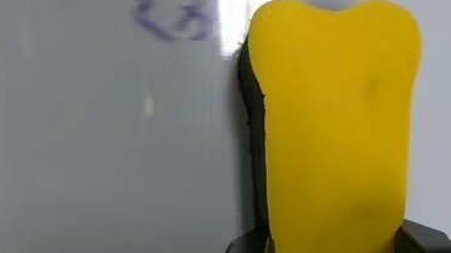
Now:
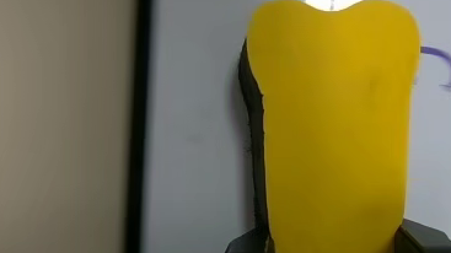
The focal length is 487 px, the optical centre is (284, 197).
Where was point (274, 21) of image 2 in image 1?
moved
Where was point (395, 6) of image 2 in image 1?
moved
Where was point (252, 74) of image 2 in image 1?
on the gripper
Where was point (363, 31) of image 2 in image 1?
moved
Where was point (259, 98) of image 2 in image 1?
on the gripper
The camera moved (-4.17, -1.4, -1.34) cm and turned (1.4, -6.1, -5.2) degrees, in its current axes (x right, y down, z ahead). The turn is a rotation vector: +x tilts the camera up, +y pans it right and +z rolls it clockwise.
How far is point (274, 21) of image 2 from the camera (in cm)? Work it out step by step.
Match in image 1: it moved, so can't triangulate
Depth: about 8.6 cm
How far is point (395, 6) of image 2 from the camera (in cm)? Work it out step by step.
Match in image 1: it moved, so can't triangulate
Depth: about 8.8 cm
